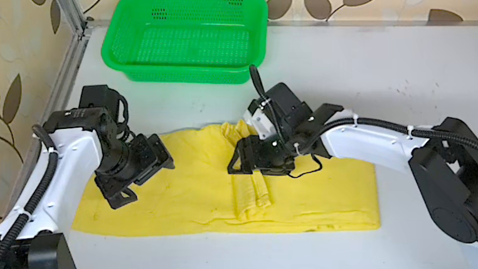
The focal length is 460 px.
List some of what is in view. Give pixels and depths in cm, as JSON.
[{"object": "green plastic basket", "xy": [156, 34], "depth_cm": 120.5}]
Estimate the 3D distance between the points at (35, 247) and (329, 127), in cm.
40.7
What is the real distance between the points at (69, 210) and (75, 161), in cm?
6.1
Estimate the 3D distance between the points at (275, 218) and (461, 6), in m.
0.75
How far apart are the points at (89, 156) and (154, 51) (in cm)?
61.9
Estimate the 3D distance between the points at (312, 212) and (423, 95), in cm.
40.1
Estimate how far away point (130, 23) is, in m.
1.16
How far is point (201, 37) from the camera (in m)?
1.20
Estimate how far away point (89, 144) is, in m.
0.58
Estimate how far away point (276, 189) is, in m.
0.92
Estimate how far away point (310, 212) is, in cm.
89.2
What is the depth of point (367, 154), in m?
0.65
